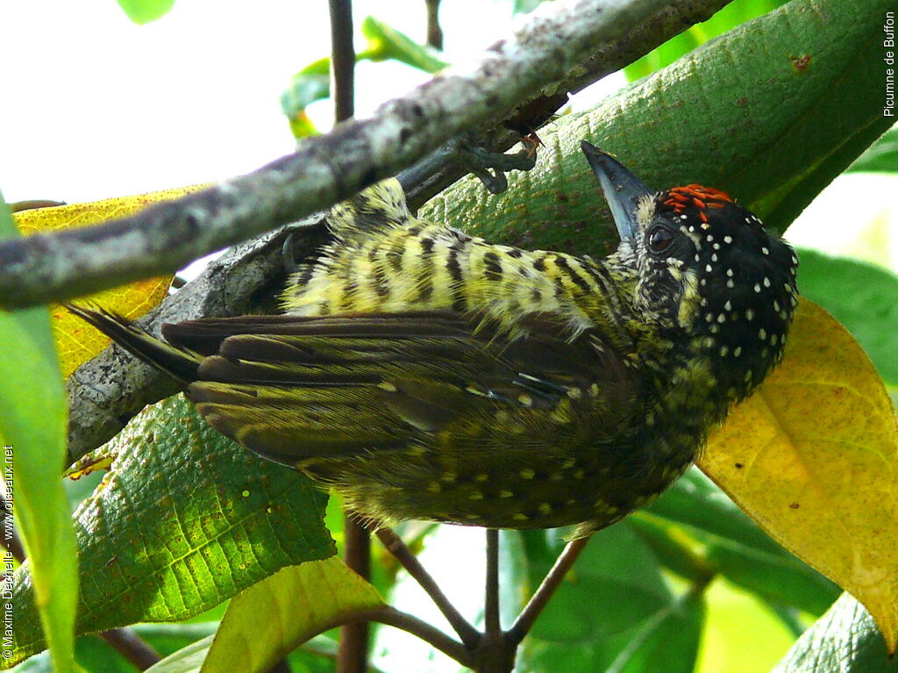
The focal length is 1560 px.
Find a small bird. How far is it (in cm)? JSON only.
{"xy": [495, 358], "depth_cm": 18.0}
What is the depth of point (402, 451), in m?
0.18
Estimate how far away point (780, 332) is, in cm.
19.1
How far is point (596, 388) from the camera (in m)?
0.18
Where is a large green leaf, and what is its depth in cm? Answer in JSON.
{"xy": [181, 525], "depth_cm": 17.0}
